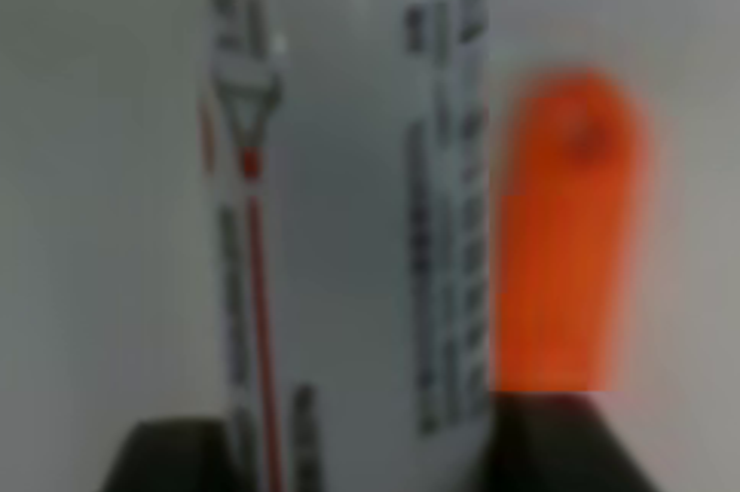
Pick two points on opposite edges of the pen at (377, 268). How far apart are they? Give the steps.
Actual span ≈ 1.5 cm
Opposite edges: (217, 271), (489, 267)
Apparent span = √((489 − 217)² + (271 − 267)²) = 272 px
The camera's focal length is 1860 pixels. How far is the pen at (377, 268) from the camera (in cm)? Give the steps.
Distance = focal length × actual span / apparent span = 1860 × 1.5 / 272 = 10.3 cm
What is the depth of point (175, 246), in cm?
21.1
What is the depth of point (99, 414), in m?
0.214
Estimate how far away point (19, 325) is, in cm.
21.5
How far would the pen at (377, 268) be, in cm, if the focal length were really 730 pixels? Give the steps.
Distance = focal length × actual span / apparent span = 730 × 1.5 / 272 = 4.0 cm
